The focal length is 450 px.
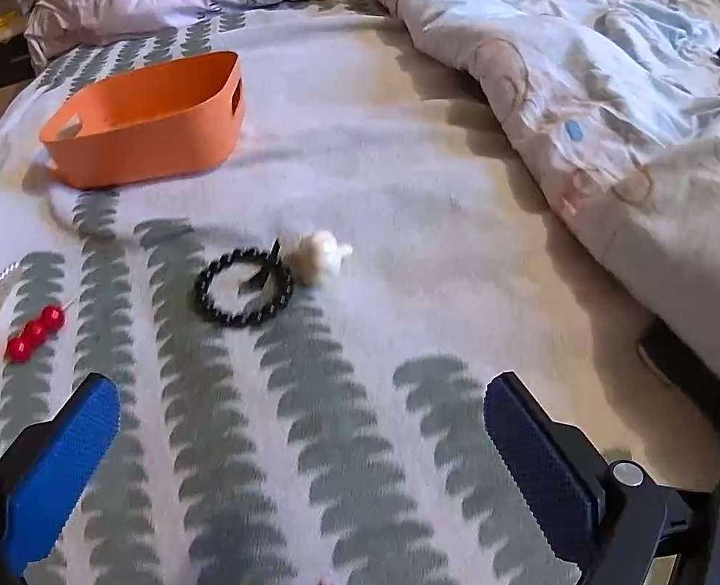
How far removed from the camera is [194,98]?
437 millimetres

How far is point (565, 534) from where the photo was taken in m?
0.07

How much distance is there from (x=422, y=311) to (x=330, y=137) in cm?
20.4

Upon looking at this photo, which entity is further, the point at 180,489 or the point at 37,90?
the point at 37,90

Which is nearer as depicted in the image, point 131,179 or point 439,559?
point 439,559

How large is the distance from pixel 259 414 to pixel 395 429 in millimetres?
69

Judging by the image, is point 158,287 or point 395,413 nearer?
point 395,413

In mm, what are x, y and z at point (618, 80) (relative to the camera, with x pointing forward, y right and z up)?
(344, 252, 189)

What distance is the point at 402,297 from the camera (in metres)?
0.29

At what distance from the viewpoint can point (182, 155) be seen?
356 mm

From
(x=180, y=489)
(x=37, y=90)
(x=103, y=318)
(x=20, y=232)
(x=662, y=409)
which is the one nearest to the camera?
(x=180, y=489)

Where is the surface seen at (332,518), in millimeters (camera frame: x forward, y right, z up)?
(190, -10, -104)

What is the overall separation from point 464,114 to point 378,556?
40.0cm

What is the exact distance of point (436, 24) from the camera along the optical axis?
0.51 metres

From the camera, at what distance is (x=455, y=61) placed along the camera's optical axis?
46.8 centimetres

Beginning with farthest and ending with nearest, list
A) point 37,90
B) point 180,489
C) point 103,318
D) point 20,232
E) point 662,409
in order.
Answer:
point 37,90 → point 20,232 → point 103,318 → point 662,409 → point 180,489

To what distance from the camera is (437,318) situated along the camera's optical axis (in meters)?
0.28

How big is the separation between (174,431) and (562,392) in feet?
0.72

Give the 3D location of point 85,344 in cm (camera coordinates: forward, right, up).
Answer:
(26.8, -18.5, -4.0)

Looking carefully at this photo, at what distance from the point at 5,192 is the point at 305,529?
0.44 metres

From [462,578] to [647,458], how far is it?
0.13m

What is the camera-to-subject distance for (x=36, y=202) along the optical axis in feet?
1.17

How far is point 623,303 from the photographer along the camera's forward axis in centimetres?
28.8
